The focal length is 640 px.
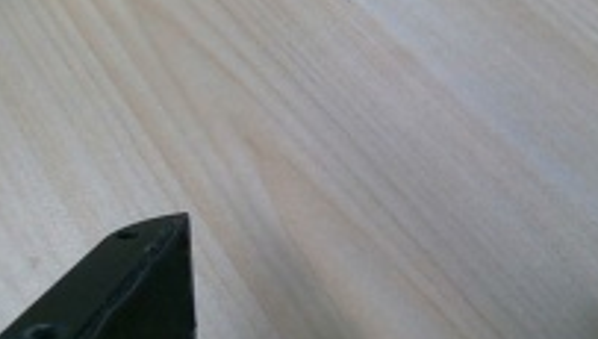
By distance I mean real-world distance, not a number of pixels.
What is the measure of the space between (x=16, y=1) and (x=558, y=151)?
13.6cm

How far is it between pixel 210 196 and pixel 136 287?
0.205 feet

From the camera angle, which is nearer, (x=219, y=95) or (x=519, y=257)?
(x=519, y=257)

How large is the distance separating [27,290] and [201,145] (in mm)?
46

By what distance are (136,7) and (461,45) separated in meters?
0.078

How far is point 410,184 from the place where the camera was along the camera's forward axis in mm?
128

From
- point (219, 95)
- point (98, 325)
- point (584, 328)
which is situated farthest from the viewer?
point (219, 95)

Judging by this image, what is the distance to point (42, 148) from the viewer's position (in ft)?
0.490

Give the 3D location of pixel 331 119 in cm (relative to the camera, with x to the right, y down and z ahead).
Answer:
(0.7, -1.1, 13.8)

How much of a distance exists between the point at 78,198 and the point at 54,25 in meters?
0.048

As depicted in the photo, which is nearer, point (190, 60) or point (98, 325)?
point (98, 325)

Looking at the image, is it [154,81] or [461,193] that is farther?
[154,81]

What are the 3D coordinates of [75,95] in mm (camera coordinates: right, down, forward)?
(-51, -17, 154)

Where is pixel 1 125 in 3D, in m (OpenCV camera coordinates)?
(-0.067, -0.010, 0.154)

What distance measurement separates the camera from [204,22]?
15.5cm

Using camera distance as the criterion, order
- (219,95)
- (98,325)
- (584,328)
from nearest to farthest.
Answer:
(98,325)
(584,328)
(219,95)

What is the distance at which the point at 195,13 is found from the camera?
0.157 metres

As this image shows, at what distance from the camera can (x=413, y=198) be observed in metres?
0.127

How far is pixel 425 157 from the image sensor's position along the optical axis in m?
0.130

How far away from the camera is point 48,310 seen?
68 mm

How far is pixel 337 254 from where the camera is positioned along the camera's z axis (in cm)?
12.5

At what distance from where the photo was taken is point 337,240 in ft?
0.415
